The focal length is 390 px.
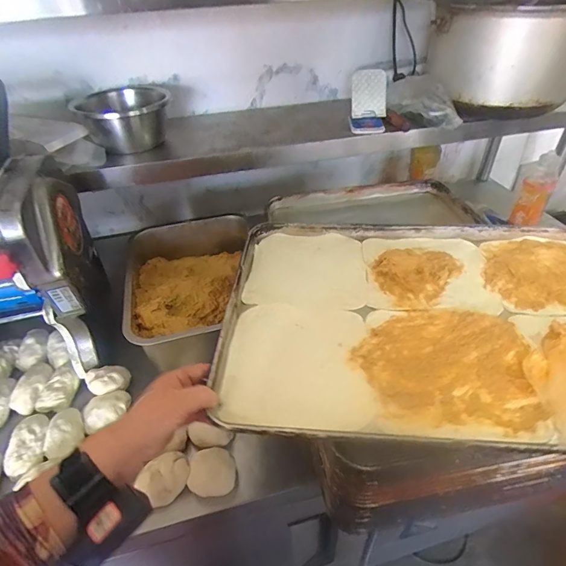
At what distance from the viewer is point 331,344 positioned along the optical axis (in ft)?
1.681

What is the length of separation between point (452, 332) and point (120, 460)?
423 mm

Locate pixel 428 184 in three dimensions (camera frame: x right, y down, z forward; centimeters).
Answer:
(33.3, -22.5, 89.0)

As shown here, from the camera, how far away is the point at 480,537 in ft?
3.846

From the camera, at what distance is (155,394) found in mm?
400

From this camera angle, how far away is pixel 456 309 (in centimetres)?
54.6

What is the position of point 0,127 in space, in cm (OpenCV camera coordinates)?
(-49.7, -27.4, 68.3)

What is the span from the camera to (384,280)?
602 mm

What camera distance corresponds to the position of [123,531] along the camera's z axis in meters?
0.342

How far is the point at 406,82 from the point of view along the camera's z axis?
0.900m

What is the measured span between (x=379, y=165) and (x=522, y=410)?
3.233 feet

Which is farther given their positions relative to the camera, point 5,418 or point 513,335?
point 5,418

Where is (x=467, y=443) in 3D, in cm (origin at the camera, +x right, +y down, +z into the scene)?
(18.5, 16.0, 38.7)

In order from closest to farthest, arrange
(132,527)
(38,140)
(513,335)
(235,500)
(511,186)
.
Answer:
(132,527)
(513,335)
(235,500)
(38,140)
(511,186)

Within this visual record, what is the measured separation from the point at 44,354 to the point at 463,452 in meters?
0.727

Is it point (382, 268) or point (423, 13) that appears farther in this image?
point (423, 13)

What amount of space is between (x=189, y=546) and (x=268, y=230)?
1.748 feet

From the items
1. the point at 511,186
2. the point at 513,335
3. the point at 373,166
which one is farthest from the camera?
the point at 511,186

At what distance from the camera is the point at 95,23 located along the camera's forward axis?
23.79 inches

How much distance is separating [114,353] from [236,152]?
455 mm

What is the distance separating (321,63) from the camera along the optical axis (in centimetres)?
101.0

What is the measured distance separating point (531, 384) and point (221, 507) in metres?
0.443
